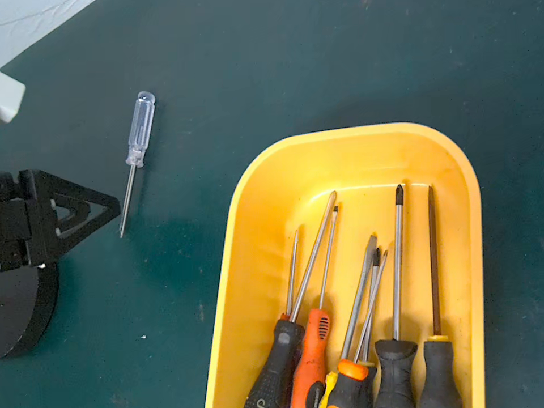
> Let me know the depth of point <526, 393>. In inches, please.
8.1 in.
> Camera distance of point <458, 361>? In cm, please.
22.8 cm.
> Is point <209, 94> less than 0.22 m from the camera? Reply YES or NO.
NO.
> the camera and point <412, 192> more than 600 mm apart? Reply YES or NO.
NO.
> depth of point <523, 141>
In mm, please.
250 mm.
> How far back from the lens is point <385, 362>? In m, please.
0.233 m.
